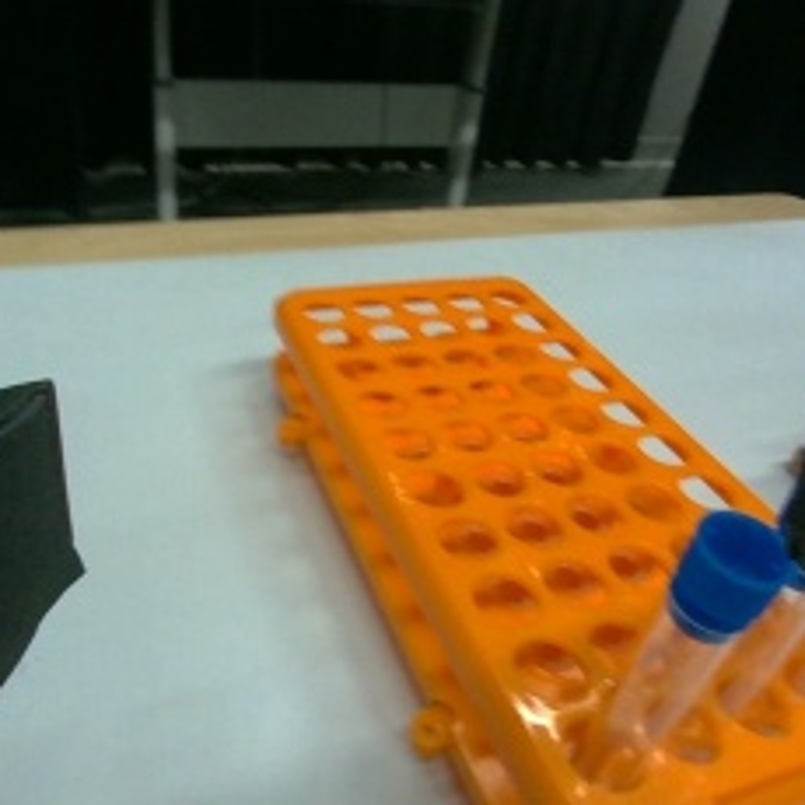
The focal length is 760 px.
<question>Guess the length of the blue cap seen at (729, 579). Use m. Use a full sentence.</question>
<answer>At its longest, the blue cap seen at (729, 579) measures roughly 0.023 m.</answer>
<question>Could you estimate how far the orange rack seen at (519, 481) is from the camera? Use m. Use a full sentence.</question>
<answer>The camera is separated from the orange rack seen at (519, 481) by 0.248 m.</answer>
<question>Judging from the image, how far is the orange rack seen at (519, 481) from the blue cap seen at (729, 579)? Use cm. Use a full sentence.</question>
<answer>The estimated distance from the blue cap seen at (729, 579) to the orange rack seen at (519, 481) is 12.8 cm.</answer>
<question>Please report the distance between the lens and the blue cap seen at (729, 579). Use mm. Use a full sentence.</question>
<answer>Along the camera's viewing axis, the blue cap seen at (729, 579) is 120 mm out.</answer>
